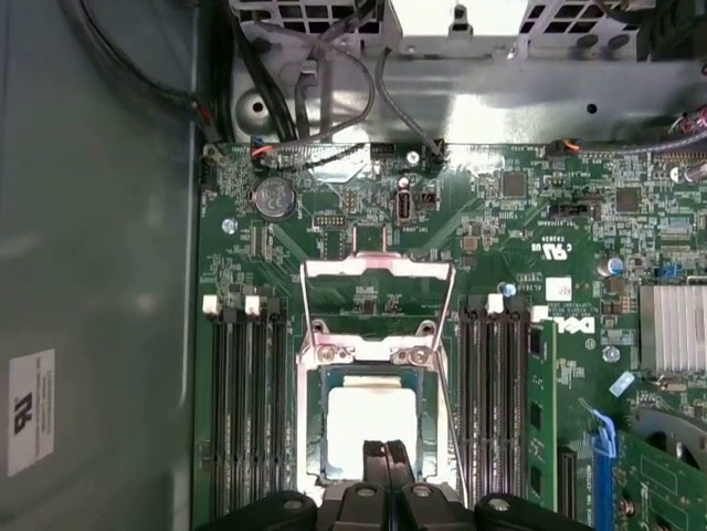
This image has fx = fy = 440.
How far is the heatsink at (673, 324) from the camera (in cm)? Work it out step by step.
True size ≈ 4.1 cm
Opposite edges: (673, 285), (673, 372)
Size in pixels = 372 - 285 = 87 px
Distance from the camera = focal length · true size / size in pixels = 440 · 4.1 / 87 = 20.7 cm
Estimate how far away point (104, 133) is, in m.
0.148
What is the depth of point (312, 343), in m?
0.219
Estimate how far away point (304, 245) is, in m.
0.225
